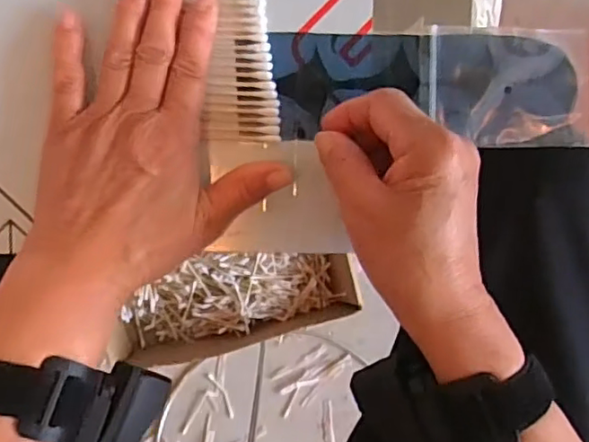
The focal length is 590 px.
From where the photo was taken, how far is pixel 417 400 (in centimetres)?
28.3

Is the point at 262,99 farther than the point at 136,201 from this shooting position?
Yes

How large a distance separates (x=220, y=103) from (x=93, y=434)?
18.4cm

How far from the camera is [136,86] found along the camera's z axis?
1.022 feet

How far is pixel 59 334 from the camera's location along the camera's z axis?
10.72 inches

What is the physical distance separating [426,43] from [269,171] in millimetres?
116

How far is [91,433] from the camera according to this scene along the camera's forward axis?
0.29 meters

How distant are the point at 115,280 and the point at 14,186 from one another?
9.7cm

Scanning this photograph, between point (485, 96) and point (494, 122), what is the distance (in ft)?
0.05

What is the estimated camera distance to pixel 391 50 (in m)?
0.33

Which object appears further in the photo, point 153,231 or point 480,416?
point 153,231

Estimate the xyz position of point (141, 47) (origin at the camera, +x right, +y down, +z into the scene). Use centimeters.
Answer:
(-8.0, -9.1, 31.1)

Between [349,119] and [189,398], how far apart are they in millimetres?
617

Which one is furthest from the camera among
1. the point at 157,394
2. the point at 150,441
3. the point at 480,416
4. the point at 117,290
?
the point at 150,441

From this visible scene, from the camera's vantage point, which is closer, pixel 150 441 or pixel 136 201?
pixel 136 201

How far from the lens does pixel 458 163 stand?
26.0cm

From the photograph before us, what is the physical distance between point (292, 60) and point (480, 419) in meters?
0.21

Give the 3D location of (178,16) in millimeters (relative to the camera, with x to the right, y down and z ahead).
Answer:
(-61, -108, 315)

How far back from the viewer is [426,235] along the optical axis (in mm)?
256

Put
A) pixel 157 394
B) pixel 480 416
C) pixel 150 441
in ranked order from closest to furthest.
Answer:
pixel 480 416, pixel 157 394, pixel 150 441

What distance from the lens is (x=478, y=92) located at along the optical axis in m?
0.34

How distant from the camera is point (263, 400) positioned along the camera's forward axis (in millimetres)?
811

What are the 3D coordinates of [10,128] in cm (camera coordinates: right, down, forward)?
(-15.7, -5.2, 33.5)
